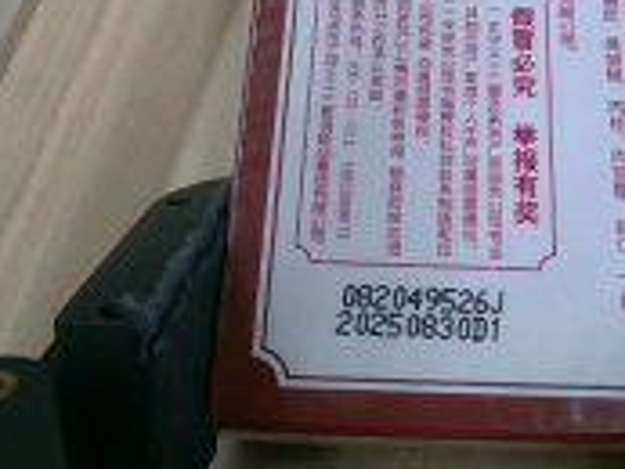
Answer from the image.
Where in the image do you see a red box, and how far from the camera (in metres)?
Answer:
493,91, 0.080 metres
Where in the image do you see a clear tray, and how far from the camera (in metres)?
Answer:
Not in this picture
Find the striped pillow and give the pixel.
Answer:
Striped pillow not visible
